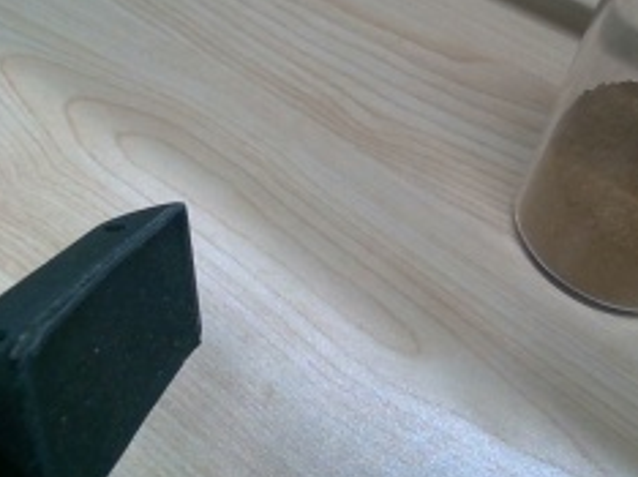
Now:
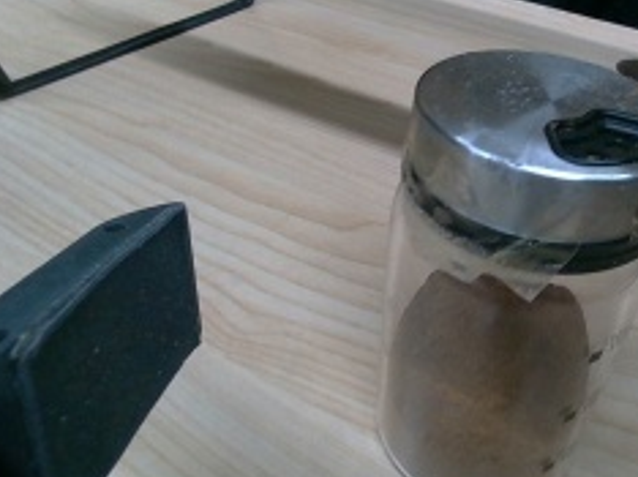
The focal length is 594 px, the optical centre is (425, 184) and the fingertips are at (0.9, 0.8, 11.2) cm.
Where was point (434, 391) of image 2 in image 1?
[597, 186]
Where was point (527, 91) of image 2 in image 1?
out of view
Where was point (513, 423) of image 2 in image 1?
out of view
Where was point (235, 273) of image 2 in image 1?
[356, 80]
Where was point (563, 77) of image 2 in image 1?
out of view
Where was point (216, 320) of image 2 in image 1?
[342, 116]
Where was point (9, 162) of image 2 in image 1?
out of view
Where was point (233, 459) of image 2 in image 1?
[375, 234]
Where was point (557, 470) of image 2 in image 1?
out of view
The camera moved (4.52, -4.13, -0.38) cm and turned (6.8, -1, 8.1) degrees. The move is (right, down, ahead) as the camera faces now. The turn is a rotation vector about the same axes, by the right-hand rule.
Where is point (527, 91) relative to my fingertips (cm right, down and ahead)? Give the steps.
Same point in image 1: out of view, so can't triangulate
Depth by eye ≈ 11.9 cm
Right of the camera = (x − centre x) × depth ÷ focal length = (527 − 425) × 11.9 ÷ 594 = 2.0 cm
Down from the camera = (y − centre y) × depth ÷ focal length = (91 − 184) × 11.9 ÷ 594 = -1.9 cm
Offset = (right, down, depth) − fingertips = (2.0, -1.9, 11.9) − (0.9, 0.8, 11.2) = (1.1, -2.7, 0.7) cm
Between the fingers? no
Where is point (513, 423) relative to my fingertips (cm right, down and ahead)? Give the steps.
Same point in image 1: out of view, so can't triangulate
Depth by eye ≈ 13.4 cm
Right of the camera = (x − centre x) × depth ÷ focal length = (513 − 425) × 13.4 ÷ 594 = 2.0 cm
Down from the camera = (y − centre y) × depth ÷ focal length = (423 − 184) × 13.4 ÷ 594 = 5.4 cm
Offset = (right, down, depth) − fingertips = (2.0, 5.4, 13.4) − (0.9, 0.8, 11.2) = (1.1, 4.6, 2.2) cm
Between the fingers? no
